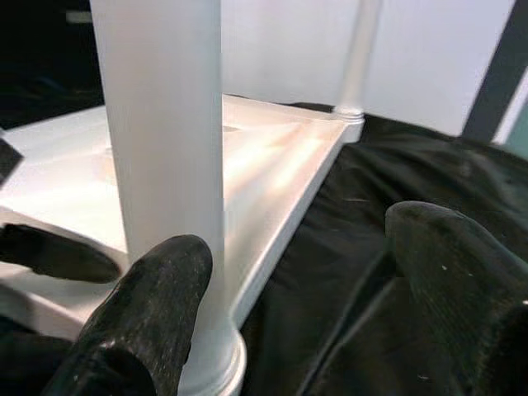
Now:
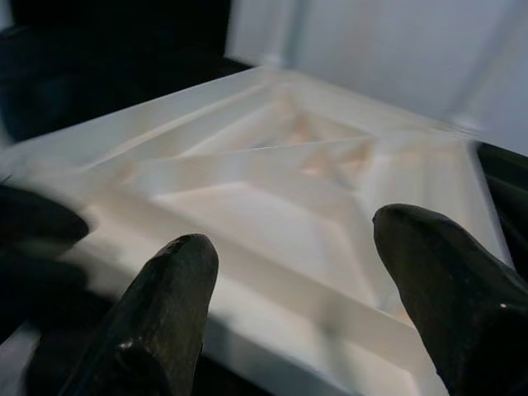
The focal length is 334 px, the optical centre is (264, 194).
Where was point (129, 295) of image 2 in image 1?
on the gripper
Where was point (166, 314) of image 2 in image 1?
on the gripper
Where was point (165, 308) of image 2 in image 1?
on the gripper
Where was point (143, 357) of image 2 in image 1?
on the gripper
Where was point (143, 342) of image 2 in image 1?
on the gripper
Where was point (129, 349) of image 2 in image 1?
on the gripper
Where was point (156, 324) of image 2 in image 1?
on the gripper
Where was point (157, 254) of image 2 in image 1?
on the gripper
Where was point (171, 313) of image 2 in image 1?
on the gripper
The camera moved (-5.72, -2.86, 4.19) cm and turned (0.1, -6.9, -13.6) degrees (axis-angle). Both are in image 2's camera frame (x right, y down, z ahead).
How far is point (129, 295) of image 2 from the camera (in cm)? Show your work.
Match in image 1: it moves with the camera, so can't triangulate
Depth ≈ 6.6 cm
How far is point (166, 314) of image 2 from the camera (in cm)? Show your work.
Match in image 1: it moves with the camera, so can't triangulate
Depth ≈ 6.5 cm
